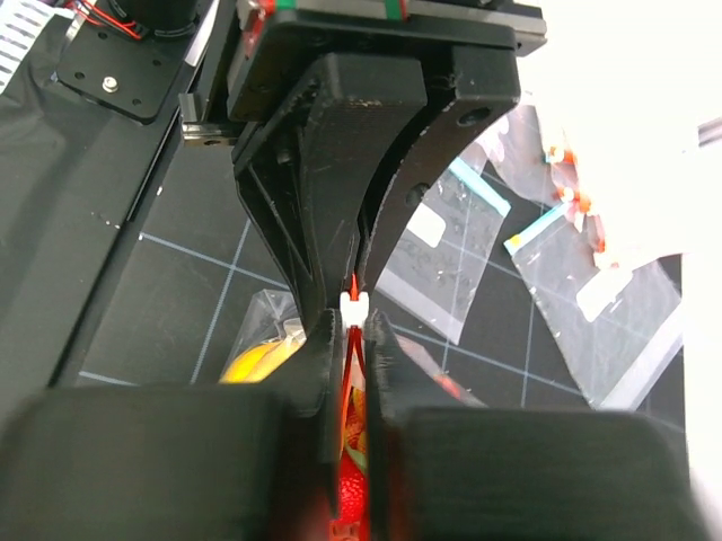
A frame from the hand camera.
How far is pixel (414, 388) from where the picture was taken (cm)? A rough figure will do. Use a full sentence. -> The distance between the lens and pixel (414, 388) is 8 centimetres.
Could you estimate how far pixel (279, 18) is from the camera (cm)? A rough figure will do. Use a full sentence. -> Relative to the camera, pixel (279, 18) sits at a depth of 8 centimetres.
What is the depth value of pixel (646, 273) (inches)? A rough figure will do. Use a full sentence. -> The range from the camera to pixel (646, 273) is 24 inches.
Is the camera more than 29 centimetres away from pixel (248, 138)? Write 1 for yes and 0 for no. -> 0
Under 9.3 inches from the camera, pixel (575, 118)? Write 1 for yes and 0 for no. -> 0
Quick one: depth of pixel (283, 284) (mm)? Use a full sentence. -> The depth of pixel (283, 284) is 368 millimetres.
